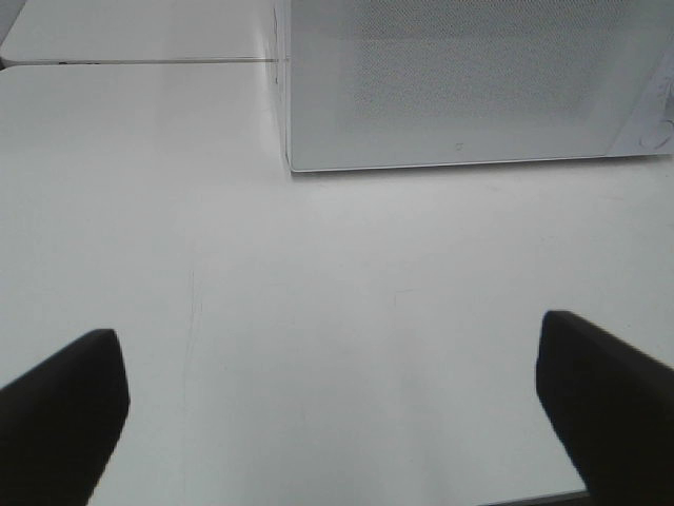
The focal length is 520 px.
Along the hand's up/down axis, how far is the microwave at (390, 83) from the gripper's pointing line? Answer in a sentence.
According to the wrist camera, the microwave at (390, 83) sits relative to the claw's center line at 0.029 metres up.
What is the projected distance from the fingertips to the microwave at (390, 83) along the approach direction? Answer in a sentence.
In the pointing direction, the distance still to close between the jaws and the microwave at (390, 83) is 0.379 metres.
Which way is the microwave at (390, 83) from the fingertips, left or right, and how far? Answer in a sentence.
Lining my fingers up with the microwave at (390, 83) takes a sideways move of 0.055 metres right.
